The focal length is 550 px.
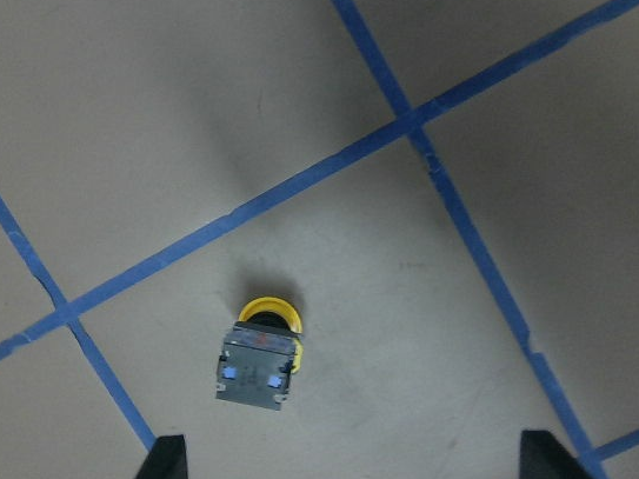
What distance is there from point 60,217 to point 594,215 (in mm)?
316

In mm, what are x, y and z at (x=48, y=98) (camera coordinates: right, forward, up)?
(-159, 318, 83)

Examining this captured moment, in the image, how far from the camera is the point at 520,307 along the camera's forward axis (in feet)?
1.077

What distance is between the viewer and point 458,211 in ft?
1.051

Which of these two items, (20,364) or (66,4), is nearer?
(66,4)

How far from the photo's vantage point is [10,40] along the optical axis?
314 millimetres

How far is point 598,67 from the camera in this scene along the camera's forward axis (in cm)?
30.5

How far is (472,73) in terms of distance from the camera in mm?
308

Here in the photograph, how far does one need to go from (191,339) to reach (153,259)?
5.5 cm

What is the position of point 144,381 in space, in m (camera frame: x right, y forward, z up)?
(-0.112, 0.344, -0.091)

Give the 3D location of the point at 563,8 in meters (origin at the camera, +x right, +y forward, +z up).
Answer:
(0.132, 0.301, 0.125)

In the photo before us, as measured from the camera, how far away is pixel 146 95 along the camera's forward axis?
1.037ft

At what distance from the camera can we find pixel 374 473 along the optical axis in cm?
34.9

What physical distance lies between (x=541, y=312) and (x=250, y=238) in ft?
0.590

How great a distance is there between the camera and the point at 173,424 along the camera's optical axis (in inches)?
13.71

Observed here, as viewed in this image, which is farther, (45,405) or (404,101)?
(45,405)

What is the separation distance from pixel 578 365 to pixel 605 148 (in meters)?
0.129

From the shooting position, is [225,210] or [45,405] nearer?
[225,210]

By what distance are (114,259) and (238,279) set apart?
0.253ft

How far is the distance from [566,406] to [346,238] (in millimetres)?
171

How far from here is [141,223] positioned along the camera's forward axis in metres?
0.328
